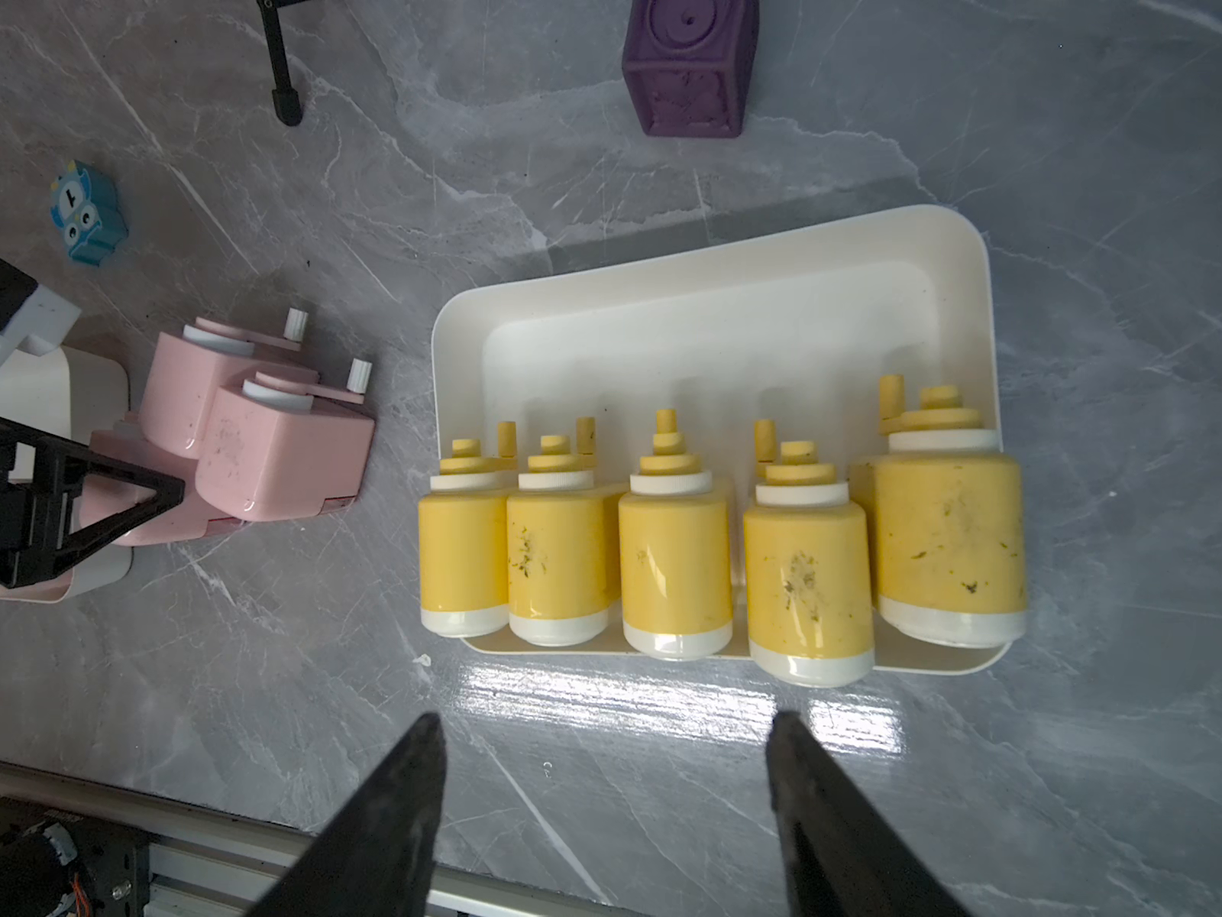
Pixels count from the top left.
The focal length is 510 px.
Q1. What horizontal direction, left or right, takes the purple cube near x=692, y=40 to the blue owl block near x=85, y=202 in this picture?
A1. Left

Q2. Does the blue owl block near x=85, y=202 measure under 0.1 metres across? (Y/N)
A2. Y

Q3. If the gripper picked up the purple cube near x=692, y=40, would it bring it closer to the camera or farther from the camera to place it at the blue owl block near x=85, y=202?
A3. Farther

